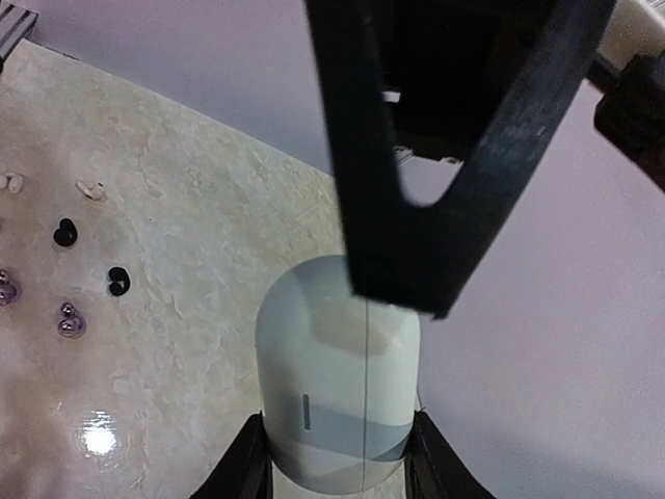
From the lens, point (x=507, y=283) is about 56.3 cm away.
From where the picture was taken, point (x=572, y=183) is about 51.7 cm away.
Point (x=256, y=45) sits 46.0 cm from the camera.
Of the pair point (x=577, y=303) and point (x=164, y=47), the one farther out is point (x=577, y=303).
In this photo, of point (x=144, y=149) and point (x=258, y=193), the one closer to the camera is point (x=144, y=149).
